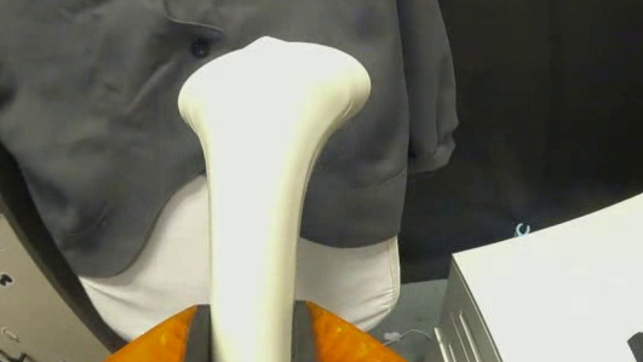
- the white mannequin torso located at (350, 282) distance from lens (centimeters): 39.9
- the cream-white garment steamer located at (259, 201) depth (centimeters): 14.1
- foreground pick, the dark grey button-up shirt located at (193, 11) vs the spot at (522, 223): dark grey button-up shirt located at (193, 11)
